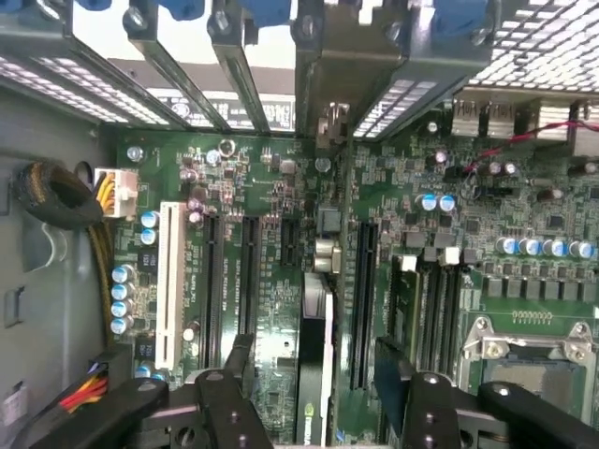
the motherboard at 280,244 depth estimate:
0.20 metres
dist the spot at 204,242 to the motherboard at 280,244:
0.04 metres
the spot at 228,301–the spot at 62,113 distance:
0.12 metres
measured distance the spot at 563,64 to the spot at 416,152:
0.08 metres
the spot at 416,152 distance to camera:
0.20 metres
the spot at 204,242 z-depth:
0.20 metres
